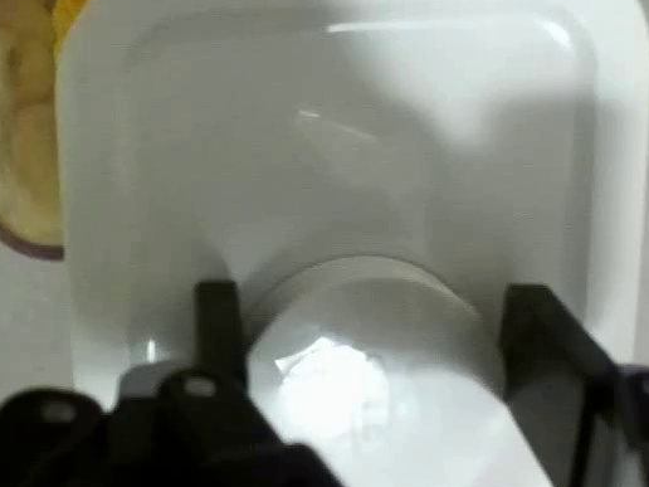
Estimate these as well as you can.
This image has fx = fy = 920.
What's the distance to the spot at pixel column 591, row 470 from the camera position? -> 139mm
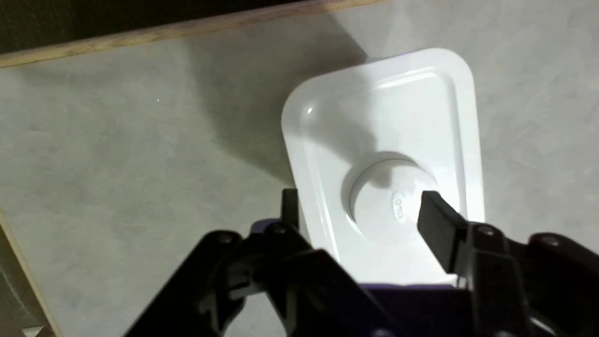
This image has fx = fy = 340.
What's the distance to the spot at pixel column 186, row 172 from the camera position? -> 366mm
